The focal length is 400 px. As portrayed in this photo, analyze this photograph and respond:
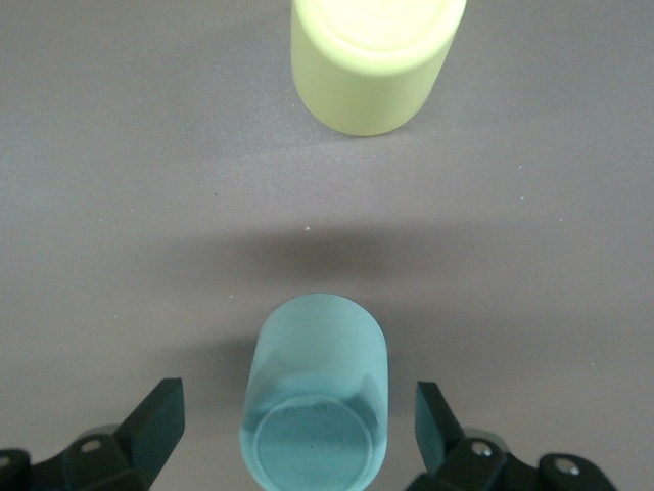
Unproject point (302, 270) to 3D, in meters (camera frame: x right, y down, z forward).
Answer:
(-0.015, 0.013, 0.220)

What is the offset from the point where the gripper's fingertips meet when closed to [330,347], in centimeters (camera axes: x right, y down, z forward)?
(1.1, -1.7, 0.4)

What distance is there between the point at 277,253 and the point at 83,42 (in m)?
0.149

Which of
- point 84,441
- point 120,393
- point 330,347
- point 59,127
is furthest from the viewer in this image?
point 120,393

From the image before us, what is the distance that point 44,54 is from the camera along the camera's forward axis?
206 mm

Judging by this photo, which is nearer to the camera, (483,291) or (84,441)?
(84,441)

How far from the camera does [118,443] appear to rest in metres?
0.110

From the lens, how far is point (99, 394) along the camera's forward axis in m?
0.232

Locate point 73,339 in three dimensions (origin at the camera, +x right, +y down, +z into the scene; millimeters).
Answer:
(-149, 53, 227)

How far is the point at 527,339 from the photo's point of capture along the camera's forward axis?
0.223m

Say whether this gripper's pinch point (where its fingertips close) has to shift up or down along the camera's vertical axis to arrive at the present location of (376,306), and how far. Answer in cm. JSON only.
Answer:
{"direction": "up", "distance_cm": 2.7}

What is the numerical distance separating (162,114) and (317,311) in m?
0.132

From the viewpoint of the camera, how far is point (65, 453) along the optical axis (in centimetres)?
10.4

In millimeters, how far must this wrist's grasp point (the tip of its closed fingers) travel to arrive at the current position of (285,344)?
23

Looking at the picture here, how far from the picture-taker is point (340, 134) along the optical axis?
8.25 inches

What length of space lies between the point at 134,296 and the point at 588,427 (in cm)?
27.4

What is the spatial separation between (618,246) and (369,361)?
6.17 inches

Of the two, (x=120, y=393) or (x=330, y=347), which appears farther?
(x=120, y=393)

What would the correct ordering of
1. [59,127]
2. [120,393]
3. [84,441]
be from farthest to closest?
[120,393] > [59,127] > [84,441]

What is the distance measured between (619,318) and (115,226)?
0.287 metres

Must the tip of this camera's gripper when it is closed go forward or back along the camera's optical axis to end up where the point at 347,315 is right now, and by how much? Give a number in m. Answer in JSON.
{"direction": "forward", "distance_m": 0.039}

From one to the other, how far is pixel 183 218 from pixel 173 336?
0.068 metres

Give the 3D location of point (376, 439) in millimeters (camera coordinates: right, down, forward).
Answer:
(17, 70, 143)

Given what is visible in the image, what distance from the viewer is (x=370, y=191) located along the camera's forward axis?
0.213 meters

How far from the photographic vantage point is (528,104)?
8.09 inches

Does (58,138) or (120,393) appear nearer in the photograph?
(58,138)

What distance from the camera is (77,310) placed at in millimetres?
225
